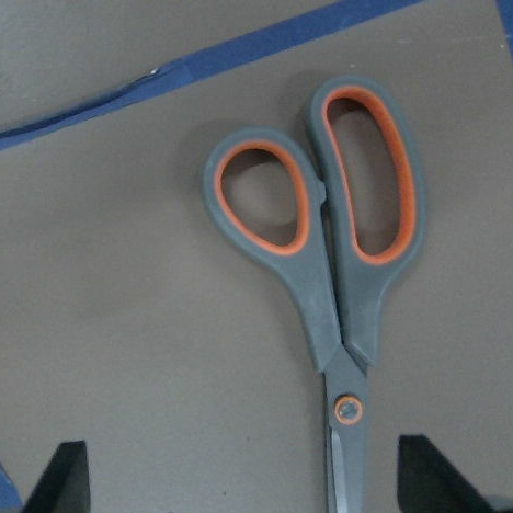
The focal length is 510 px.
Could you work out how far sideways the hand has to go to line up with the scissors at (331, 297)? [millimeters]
35 millimeters to the right
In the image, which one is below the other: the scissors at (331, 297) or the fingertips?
the fingertips
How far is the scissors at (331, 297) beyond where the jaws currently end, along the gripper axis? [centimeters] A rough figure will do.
approx. 3 centimeters
